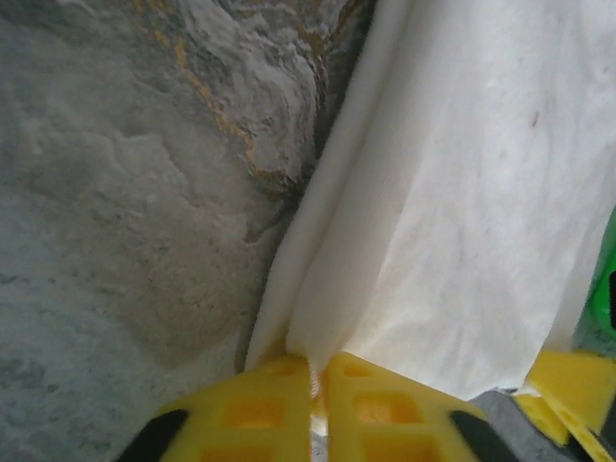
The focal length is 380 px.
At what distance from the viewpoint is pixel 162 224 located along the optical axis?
64 mm

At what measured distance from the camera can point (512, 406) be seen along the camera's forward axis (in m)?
0.356

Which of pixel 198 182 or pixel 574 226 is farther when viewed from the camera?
pixel 574 226

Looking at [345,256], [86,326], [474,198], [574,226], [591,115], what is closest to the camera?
[86,326]

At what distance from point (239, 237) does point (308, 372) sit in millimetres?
31

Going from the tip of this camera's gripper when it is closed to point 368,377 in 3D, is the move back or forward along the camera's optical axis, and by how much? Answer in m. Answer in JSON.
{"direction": "back", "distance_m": 0.017}

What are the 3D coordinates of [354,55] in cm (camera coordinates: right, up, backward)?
(0.9, 3.8, -8.1)

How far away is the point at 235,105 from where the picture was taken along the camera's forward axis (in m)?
0.066

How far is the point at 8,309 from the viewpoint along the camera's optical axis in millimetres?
53

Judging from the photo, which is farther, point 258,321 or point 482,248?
point 482,248

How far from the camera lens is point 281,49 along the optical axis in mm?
68

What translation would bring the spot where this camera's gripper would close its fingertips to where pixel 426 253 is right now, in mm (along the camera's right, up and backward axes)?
(31, 29, -13)

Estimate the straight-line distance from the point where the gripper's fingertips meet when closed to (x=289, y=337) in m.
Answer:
0.016

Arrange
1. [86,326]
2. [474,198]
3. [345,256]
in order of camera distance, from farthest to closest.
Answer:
[474,198] → [345,256] → [86,326]

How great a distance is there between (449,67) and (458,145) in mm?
22

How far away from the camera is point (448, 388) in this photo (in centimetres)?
13.5

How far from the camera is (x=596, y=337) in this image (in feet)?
2.076

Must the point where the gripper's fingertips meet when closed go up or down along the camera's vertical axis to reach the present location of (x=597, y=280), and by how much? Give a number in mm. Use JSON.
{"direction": "down", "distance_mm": 28}

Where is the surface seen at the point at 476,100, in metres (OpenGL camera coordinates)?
(0.043, 0.034, -0.099)

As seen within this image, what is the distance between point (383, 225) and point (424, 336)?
5.0 centimetres

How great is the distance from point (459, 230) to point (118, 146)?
0.094 meters

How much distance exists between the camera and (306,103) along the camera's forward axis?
3.00 inches

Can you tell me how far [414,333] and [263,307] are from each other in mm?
53

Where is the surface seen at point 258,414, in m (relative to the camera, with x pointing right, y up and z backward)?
(-0.010, -0.034, -0.070)

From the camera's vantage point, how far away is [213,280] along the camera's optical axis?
7.5cm

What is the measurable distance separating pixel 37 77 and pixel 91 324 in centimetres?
3.8

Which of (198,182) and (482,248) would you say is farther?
(482,248)
